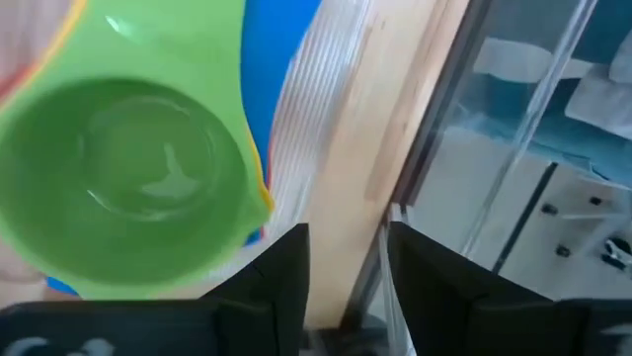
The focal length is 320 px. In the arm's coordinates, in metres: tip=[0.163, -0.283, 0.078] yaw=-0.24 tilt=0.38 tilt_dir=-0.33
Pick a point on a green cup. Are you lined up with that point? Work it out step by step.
Green cup: pixel (134, 198)
Going straight down, the gripper lands at: (281, 162)
Offset right in the picture ≈ -0.070 m
Offset up in the picture ≈ 0.008 m (as if seen from straight overhead; perspective puts the point's pixel below the landing spot)
Picture right, in the arm's axes = (cos(yaw), sin(yaw)) = (cos(-0.24), sin(-0.24)) = (0.971, -0.238)
Picture up, in the arm's axes = (-sin(yaw), cos(yaw)) = (0.238, 0.971)
Move = offset right * picture right + offset up * picture up = -0.070 * (0.971, -0.238) + 0.008 * (0.238, 0.971) = (-0.066, 0.024) m
New position = tip + move = (0.163, -0.283) + (-0.066, 0.024) = (0.097, -0.259) m
Distance to move = sqrt((-0.066)^2 + 0.024^2) = 0.070 m
Lined up (within 0.02 m)? 0.070 >= 0.02, so no
